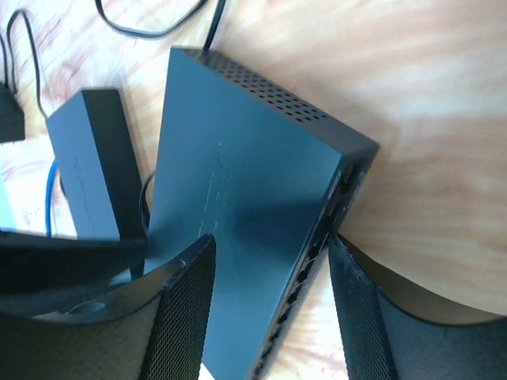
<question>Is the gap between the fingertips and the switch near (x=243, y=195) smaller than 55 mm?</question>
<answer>Yes</answer>
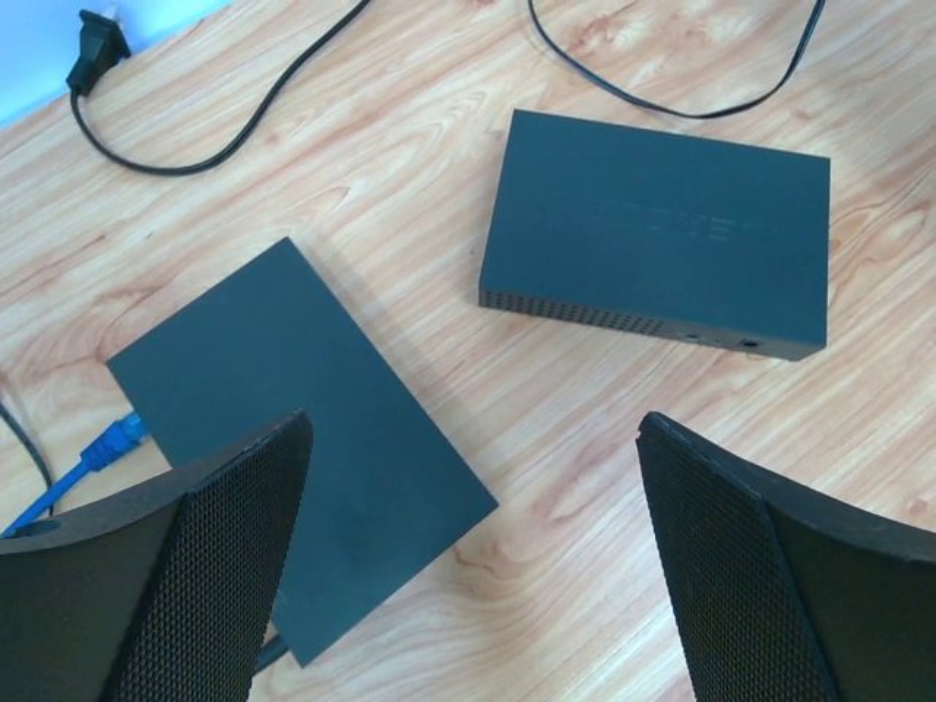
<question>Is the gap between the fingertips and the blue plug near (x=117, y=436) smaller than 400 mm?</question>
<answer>Yes</answer>
